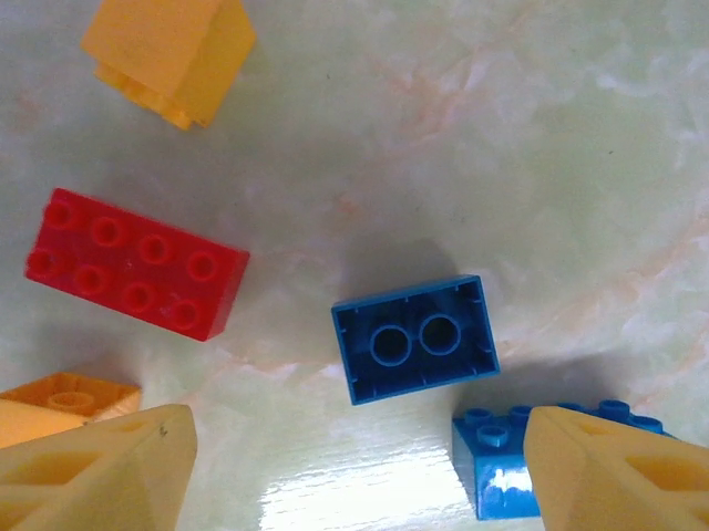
**Seen from the wrist camera, if a straight sideways move brings the gripper against the long red brick seen at (x=136, y=264), which side of the long red brick seen at (x=136, y=264), right or left, gets touched?**
Right

**Which side of the lighter blue brick seen at (x=504, y=458), right or left, should a spoon go if it must sit between the lighter blue brick seen at (x=504, y=458) and the long red brick seen at (x=136, y=264) in the picture?**
Left

**Hooking the lighter blue brick seen at (x=504, y=458) and towing it leftward across the picture would take it which way, away from the centre or toward the centre?**
Toward the centre

